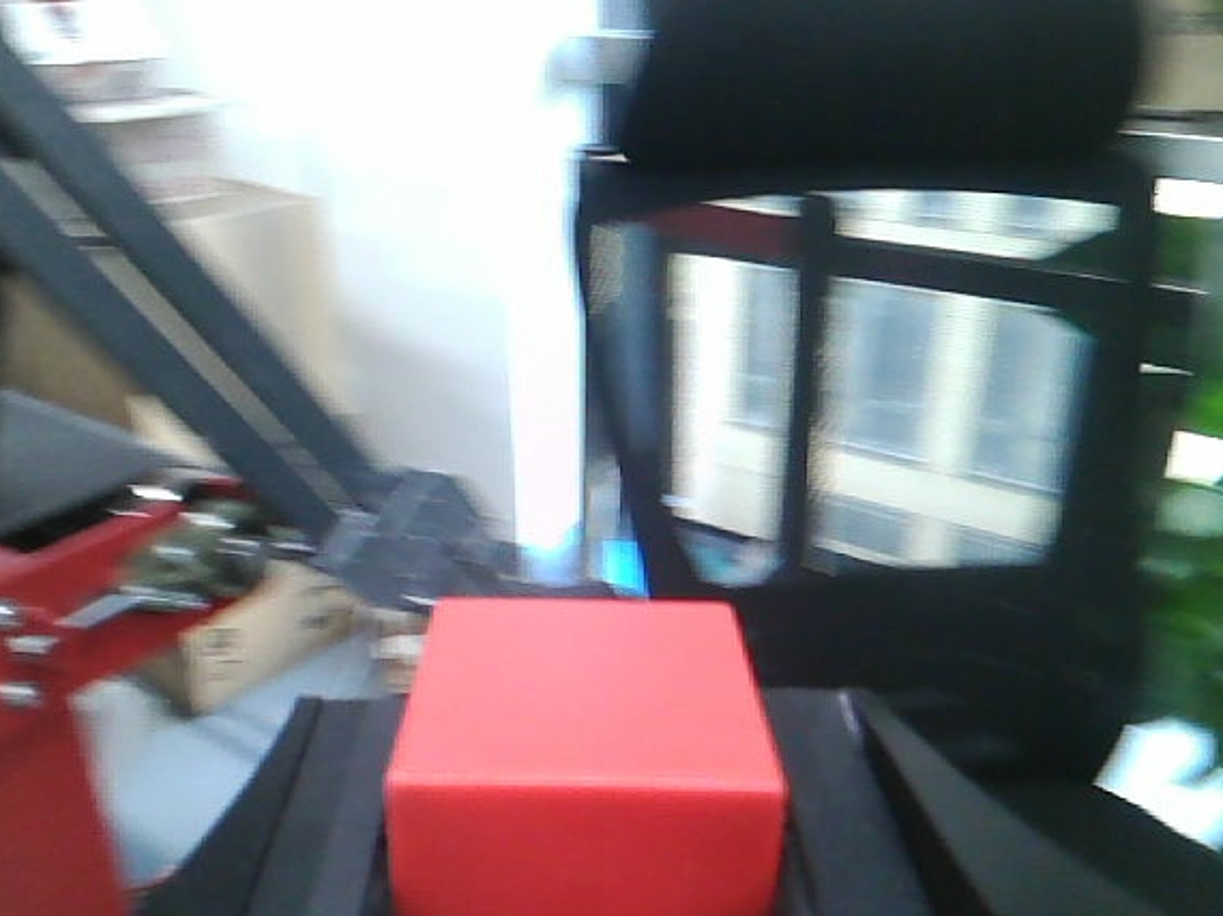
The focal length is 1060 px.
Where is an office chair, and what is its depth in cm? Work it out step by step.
Pixel: (870, 84)
Edges: (588, 385), (1140, 385)
Size in the image = 1140 − 588 = 552 px
True size ≈ 41.9 cm
Depth = focal length × true size ÷ size in the image = 1060 × 41.9 ÷ 552 = 80.5 cm
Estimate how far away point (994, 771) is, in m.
0.946
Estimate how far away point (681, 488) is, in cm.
88.4
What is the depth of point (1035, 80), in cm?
77.1
